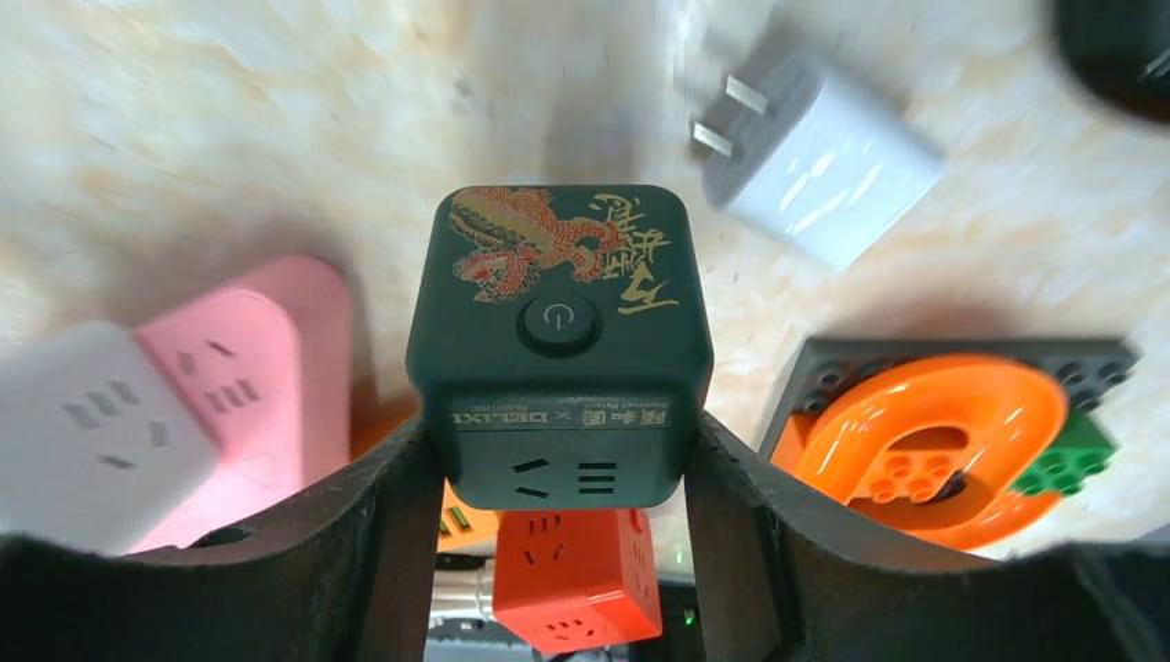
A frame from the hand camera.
(1) Camera directions only: what left/right, up/down and forward/back move takes the white charger at pixel (828, 152) to the dark green cube socket at pixel (559, 319)? (Unit: cm)
Solution: Left: 6.2 centimetres, then down: 4.0 centimetres, then back: 3.4 centimetres
(2) Check this for me: is the dark green cube socket narrower than 8 centimetres? Answer yes or no.
Solution: Yes
